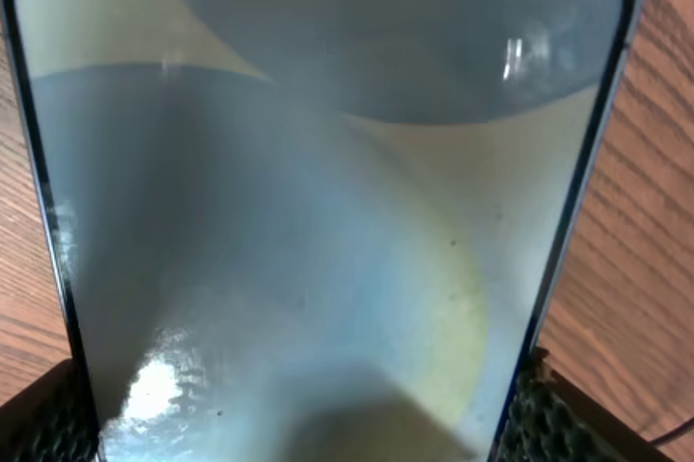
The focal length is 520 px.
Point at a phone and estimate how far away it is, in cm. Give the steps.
Position in the image: (315, 207)
Edges: (40, 206), (578, 206)
Size in pixels = 578 - 40 = 538 px
Real size: about 7.5 cm
Depth = focal length * real size / size in pixels = 520 * 7.5 / 538 = 7.2 cm
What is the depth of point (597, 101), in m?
0.066
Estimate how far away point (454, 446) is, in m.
0.094
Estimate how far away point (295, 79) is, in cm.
6.4
